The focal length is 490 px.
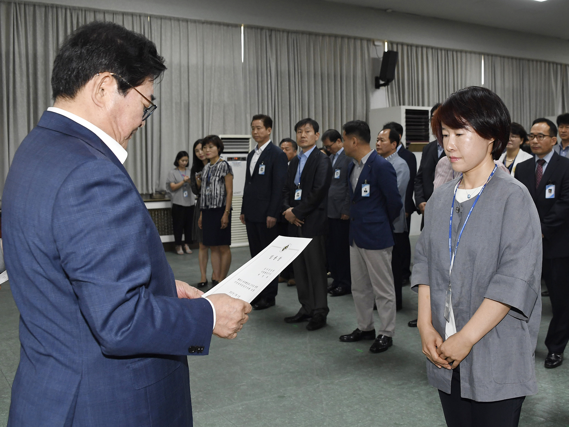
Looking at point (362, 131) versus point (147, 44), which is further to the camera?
point (362, 131)

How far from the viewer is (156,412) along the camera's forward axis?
1032 millimetres

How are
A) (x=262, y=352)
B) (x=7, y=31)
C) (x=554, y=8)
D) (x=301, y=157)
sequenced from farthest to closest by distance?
1. (x=554, y=8)
2. (x=7, y=31)
3. (x=301, y=157)
4. (x=262, y=352)

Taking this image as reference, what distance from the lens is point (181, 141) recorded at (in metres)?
7.77

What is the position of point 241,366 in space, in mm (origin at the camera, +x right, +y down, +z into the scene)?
(-275, 981, 3147)

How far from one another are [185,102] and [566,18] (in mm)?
7572

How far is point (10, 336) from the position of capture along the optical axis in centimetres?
376

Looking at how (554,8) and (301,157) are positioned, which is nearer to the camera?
(301,157)

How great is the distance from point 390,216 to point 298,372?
4.06 feet

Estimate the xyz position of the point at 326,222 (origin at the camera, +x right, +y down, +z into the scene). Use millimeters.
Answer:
(344, 75, 4058)

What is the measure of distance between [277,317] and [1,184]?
15.4 ft

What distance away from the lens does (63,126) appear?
99cm

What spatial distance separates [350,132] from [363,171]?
0.29 meters

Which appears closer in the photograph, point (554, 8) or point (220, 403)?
point (220, 403)

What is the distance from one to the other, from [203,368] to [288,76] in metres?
6.34

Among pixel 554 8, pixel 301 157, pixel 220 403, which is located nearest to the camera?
pixel 220 403

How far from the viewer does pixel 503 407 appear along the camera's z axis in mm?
1318

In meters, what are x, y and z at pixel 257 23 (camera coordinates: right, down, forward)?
(-0.44, -3.11, 8.07)

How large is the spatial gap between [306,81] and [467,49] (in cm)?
382

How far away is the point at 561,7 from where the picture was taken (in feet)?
28.9

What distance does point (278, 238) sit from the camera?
158 centimetres

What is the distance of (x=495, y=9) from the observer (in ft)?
29.3

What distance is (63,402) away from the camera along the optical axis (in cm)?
94
